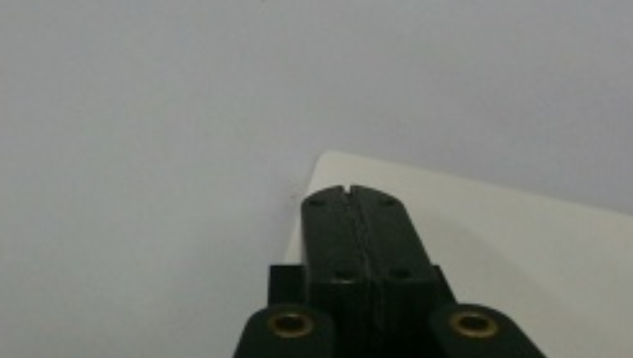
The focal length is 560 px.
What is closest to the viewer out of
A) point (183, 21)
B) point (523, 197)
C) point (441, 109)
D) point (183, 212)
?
point (523, 197)

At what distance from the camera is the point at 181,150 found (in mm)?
164

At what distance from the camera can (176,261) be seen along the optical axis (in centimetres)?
14.4

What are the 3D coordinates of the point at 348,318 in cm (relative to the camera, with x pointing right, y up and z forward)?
(0.4, -1.9, 7.7)

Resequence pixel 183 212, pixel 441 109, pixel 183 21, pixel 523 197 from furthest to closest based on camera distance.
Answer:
pixel 183 21 > pixel 441 109 > pixel 183 212 > pixel 523 197

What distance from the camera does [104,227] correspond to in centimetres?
15.0

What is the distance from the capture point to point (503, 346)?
0.066 metres

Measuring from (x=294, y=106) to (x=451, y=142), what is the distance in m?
0.048

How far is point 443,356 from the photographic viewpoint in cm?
6.5

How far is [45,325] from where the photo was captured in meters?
0.134

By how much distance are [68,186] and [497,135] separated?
0.125 meters

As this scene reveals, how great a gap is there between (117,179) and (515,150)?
0.115 metres

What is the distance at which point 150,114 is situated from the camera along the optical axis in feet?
0.564

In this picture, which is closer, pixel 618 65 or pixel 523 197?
pixel 523 197

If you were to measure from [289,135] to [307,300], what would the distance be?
0.307 ft

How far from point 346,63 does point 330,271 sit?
0.116m

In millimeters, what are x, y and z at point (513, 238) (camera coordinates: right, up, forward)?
(42, -13, 121)

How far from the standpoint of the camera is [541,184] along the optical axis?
0.157 metres

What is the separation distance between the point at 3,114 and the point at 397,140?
122 mm

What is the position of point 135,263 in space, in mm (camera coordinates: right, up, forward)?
(-47, -22, 144)

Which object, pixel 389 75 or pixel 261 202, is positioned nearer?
pixel 261 202

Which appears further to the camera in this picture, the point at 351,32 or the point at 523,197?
the point at 351,32

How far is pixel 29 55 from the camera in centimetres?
18.7
